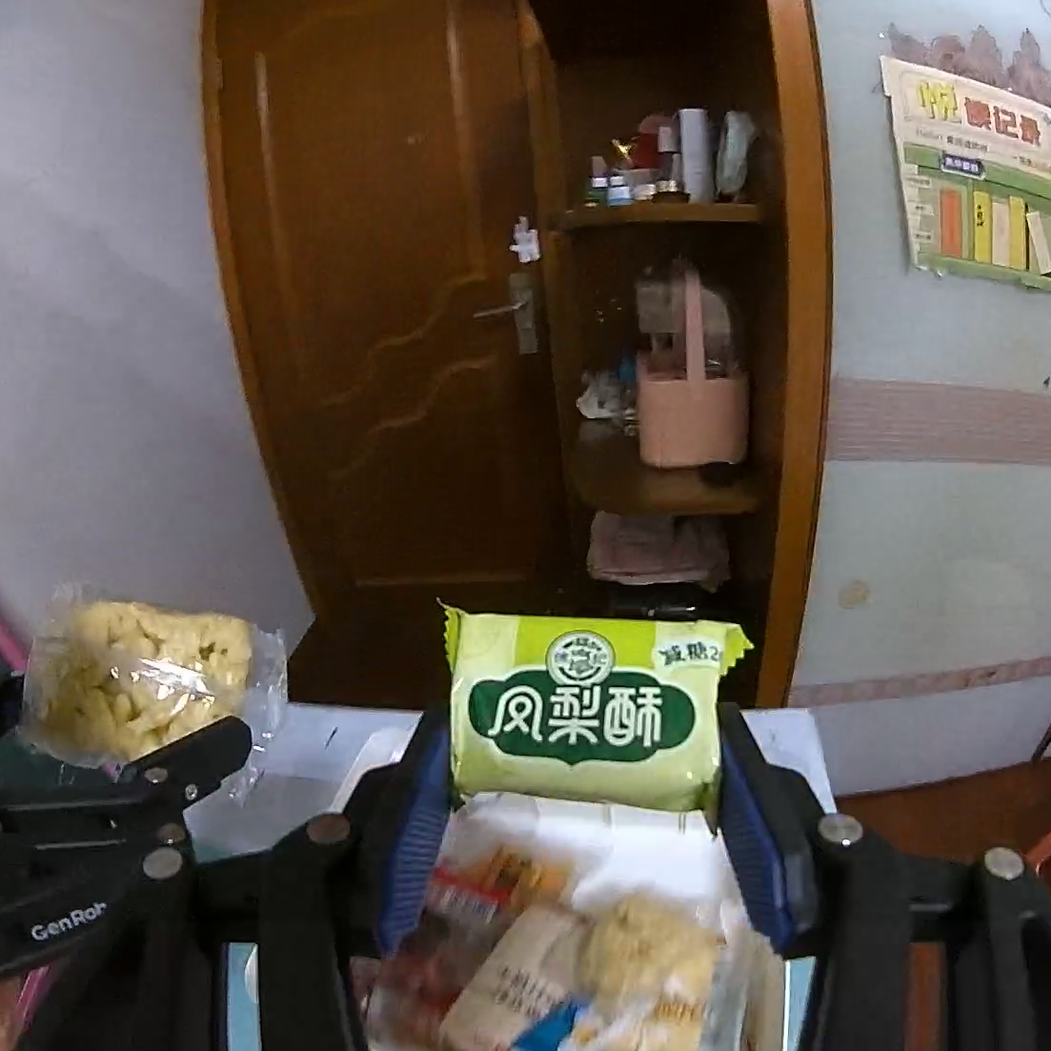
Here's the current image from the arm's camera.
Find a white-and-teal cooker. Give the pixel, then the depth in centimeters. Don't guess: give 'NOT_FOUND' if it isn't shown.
NOT_FOUND
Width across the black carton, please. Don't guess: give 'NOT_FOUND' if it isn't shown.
NOT_FOUND
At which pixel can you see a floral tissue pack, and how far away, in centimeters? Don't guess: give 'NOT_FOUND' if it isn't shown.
NOT_FOUND
